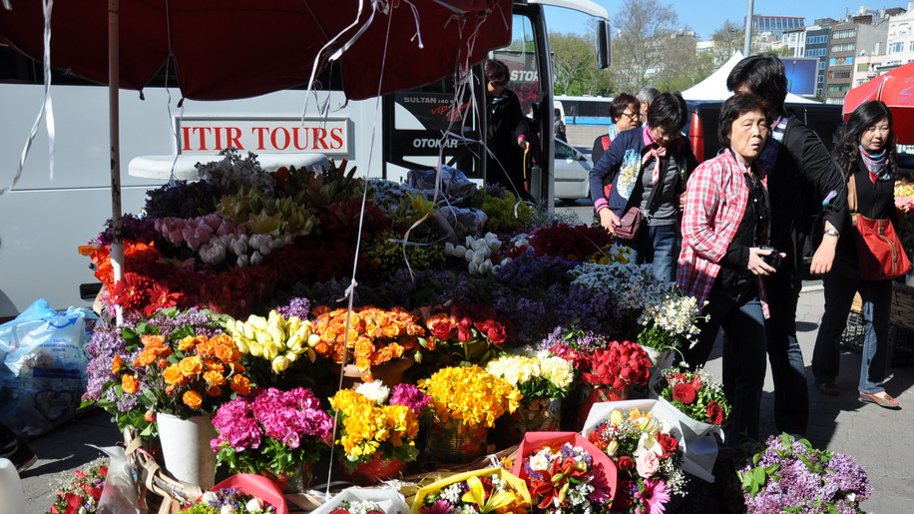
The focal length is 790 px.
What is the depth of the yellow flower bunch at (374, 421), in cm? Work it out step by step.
Edges: (338, 425), (418, 425)
Real size: about 26.9 cm
Apparent size = 418 - 338 = 80 px
Distance from the camera = focal length * real size / apparent size = 790 * 26.9 / 80 = 265.6 cm
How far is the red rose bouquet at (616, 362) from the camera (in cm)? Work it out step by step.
Edges: (582, 371), (650, 371)
Real size: about 27.5 cm
Apparent size = 650 - 582 = 68 px
Distance from the camera = focal length * real size / apparent size = 790 * 27.5 / 68 = 319.5 cm
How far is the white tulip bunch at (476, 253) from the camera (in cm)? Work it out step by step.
Edges: (444, 246), (500, 246)
Real size: about 27.4 cm
Apparent size = 500 - 444 = 56 px
Distance from the camera = focal length * real size / apparent size = 790 * 27.4 / 56 = 386.5 cm
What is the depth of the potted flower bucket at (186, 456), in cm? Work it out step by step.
Edges: (204, 414), (204, 489)
Real size: about 25.8 cm
Apparent size = 489 - 414 = 75 px
Distance from the camera = focal length * real size / apparent size = 790 * 25.8 / 75 = 271.8 cm
